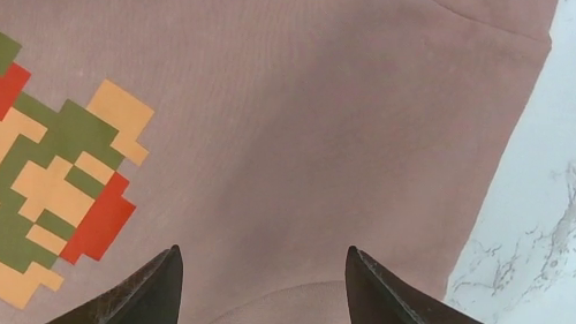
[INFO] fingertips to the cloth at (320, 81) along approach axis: 76 mm.
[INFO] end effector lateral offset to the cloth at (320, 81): 24 mm right.
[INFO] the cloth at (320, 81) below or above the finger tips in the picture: Above.
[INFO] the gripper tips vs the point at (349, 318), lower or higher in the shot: Higher.
